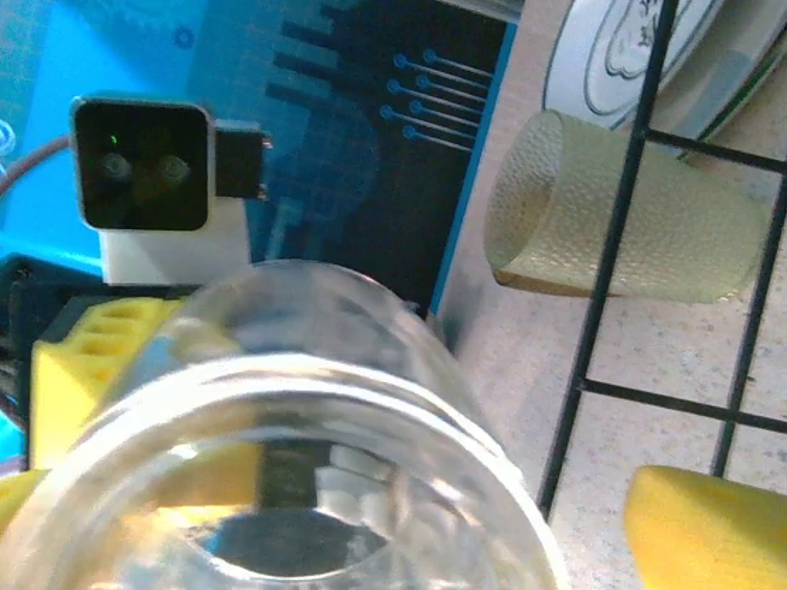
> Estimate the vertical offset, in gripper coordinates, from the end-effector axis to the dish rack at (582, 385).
You'd move 3.3 centimetres down.
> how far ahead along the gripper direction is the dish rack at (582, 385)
Close to 7.7 centimetres.
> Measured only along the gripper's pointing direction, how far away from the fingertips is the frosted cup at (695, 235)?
Still 16.6 centimetres.
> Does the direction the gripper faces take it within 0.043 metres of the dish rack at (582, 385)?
no
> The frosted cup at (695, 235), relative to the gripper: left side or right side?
Going by the photo, right.
